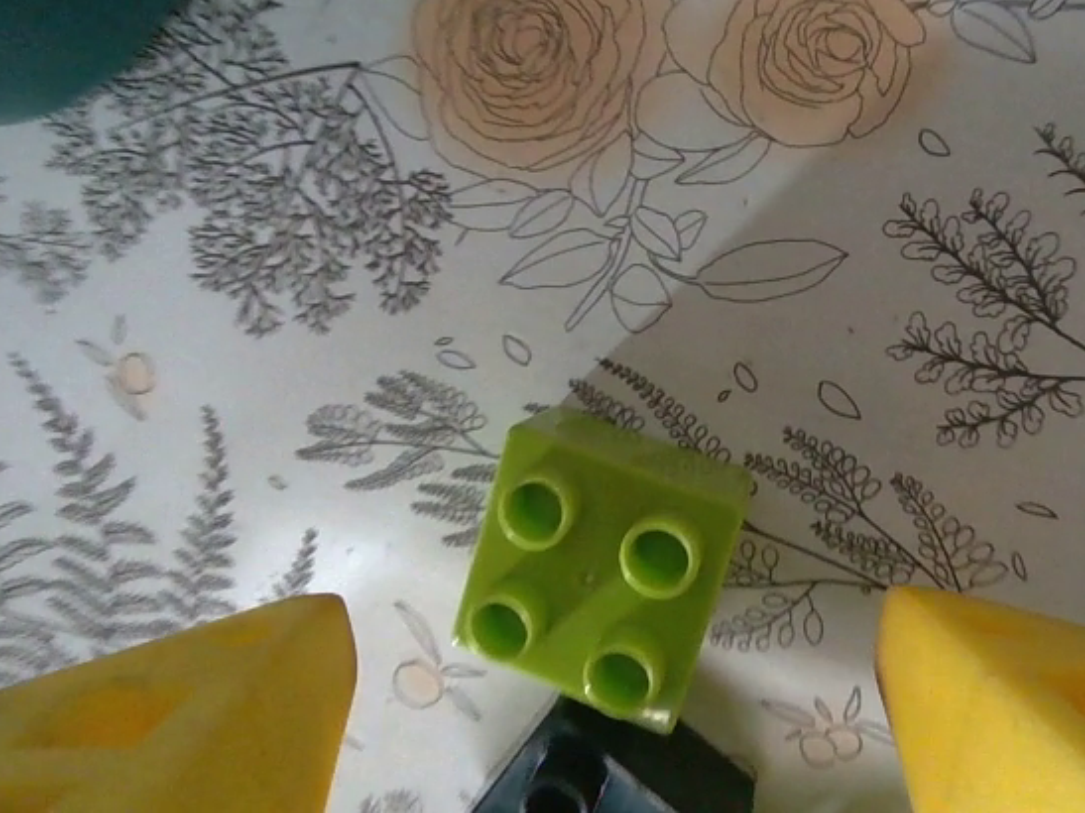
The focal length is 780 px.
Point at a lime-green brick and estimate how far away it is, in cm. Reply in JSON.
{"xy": [605, 593], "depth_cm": 9.6}
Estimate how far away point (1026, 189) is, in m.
0.10
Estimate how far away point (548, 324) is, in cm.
11.7
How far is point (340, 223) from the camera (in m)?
0.12
